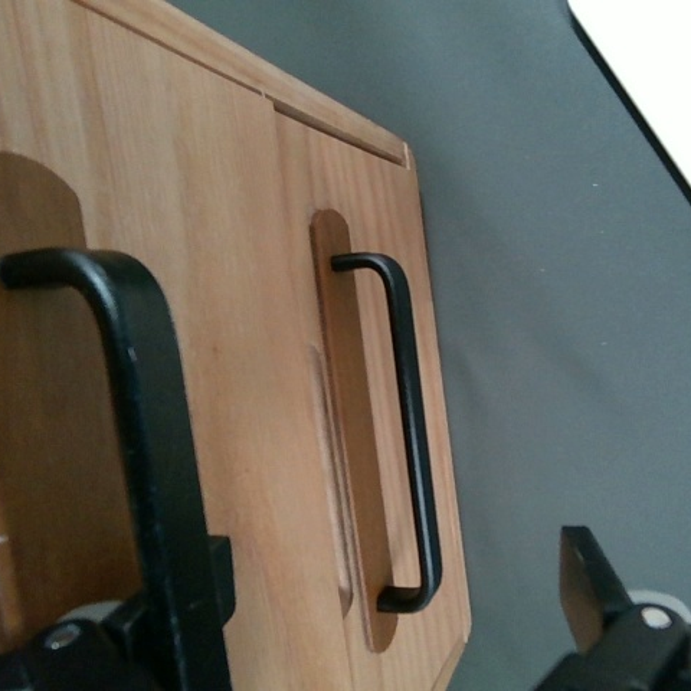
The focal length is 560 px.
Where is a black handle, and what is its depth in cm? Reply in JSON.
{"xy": [123, 294], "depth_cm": 11.1}
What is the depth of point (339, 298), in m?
0.26
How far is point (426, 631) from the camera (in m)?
0.32
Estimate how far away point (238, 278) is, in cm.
19.3
